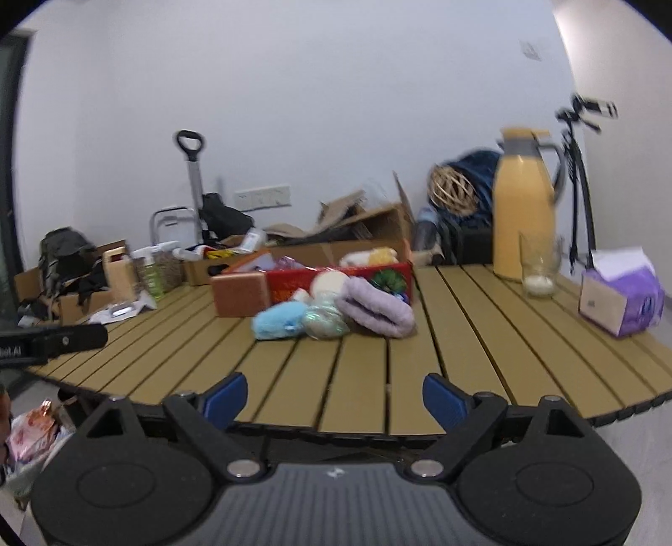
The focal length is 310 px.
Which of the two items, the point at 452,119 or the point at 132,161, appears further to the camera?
the point at 132,161

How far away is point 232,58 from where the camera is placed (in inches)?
41.76

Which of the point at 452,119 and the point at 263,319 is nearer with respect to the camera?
the point at 263,319

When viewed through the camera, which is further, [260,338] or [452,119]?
[452,119]

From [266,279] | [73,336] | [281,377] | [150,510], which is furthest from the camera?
[266,279]

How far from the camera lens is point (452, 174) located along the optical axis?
3.307ft

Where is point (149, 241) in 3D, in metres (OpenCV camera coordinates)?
(-0.995, -0.327, 1.413)

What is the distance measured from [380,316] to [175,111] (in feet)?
4.94

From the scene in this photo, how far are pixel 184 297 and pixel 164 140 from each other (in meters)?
1.09

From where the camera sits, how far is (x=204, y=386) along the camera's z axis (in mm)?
320

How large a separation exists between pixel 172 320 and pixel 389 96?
3.781 feet

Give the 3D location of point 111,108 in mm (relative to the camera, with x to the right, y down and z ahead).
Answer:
(-1303, -1124, 1169)

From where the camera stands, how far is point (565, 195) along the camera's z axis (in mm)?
1065

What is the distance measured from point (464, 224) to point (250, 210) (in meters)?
0.90

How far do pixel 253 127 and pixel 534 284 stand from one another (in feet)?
4.10

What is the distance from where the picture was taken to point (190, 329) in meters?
0.49

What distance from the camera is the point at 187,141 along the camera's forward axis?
111.7 cm

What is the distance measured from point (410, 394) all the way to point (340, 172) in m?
1.11

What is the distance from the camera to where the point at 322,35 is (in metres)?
0.99

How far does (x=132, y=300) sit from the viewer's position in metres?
0.69

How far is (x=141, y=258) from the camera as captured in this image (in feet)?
2.26

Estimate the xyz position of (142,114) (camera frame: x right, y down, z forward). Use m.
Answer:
(-1.029, -0.996, 1.181)

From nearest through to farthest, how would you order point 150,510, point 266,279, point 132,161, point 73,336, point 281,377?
point 150,510 → point 73,336 → point 281,377 → point 266,279 → point 132,161
